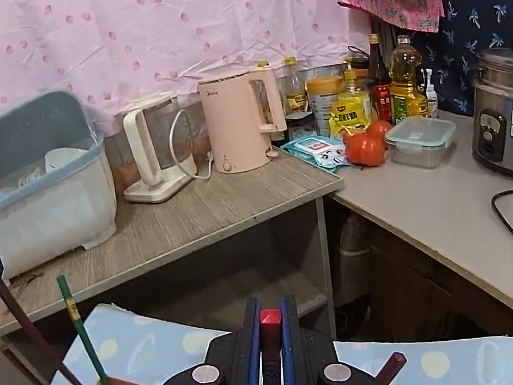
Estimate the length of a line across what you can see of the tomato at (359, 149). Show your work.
Actual size ≈ 9.1 cm
Endpoints: (345, 149), (384, 149)
Size in pixels = 384 - 345 = 39 px
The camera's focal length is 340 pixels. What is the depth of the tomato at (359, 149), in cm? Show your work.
Depth = focal length · actual size / size in pixels = 340 · 9.1 / 39 = 79.3 cm
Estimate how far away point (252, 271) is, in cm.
103.1
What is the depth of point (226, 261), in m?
1.09
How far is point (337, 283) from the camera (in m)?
0.95
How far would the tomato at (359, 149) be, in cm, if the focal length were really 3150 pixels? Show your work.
Depth = focal length · actual size / size in pixels = 3150 · 9.1 / 39 = 735.0 cm
